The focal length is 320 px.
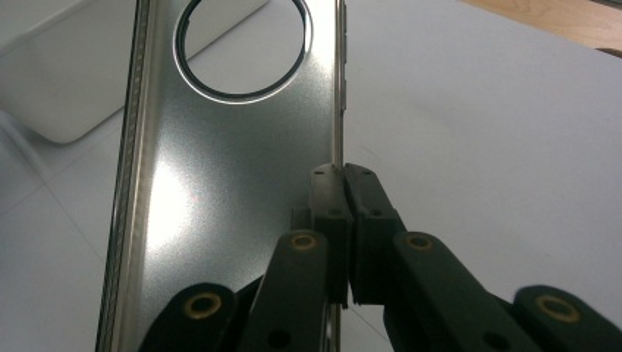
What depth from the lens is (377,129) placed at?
25.6cm

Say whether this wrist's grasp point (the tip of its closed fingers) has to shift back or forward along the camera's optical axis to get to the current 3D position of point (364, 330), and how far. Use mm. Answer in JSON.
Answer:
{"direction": "forward", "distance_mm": 76}

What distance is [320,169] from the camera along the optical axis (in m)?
0.098

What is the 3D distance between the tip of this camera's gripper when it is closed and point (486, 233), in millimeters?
146

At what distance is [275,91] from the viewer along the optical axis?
0.108 m

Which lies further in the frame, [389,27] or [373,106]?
[389,27]

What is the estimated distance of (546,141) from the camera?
0.771 ft

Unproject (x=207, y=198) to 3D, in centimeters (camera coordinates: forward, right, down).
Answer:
(9.9, -3.2, 0.7)

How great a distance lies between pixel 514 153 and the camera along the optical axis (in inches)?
9.20

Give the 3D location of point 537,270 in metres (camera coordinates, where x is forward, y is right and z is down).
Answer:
(0.194, 0.139, 0.058)

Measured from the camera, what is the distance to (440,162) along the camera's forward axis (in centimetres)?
23.6

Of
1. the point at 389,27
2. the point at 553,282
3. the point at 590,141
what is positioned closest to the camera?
the point at 553,282

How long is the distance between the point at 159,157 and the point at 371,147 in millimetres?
176

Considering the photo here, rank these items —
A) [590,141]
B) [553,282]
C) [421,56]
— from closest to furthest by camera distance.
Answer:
[553,282], [590,141], [421,56]

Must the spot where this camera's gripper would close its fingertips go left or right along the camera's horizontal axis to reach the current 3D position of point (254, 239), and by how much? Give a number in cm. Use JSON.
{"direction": "left", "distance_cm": 2.6}

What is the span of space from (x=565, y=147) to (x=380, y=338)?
19.1 cm

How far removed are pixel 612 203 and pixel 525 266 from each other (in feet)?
0.251

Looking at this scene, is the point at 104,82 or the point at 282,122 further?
the point at 104,82

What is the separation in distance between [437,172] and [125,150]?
0.201 meters

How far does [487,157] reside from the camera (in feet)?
0.768

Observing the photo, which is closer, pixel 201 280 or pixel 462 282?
pixel 462 282

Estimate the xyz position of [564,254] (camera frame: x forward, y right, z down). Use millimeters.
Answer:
(196, 157, 49)

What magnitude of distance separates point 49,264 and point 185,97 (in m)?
0.211

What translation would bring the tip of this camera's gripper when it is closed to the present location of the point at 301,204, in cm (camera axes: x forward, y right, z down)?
(-1.4, -1.2, 0.2)

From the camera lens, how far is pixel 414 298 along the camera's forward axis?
0.059 meters

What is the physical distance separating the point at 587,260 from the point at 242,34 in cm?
33.8

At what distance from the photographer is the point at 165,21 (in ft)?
0.376
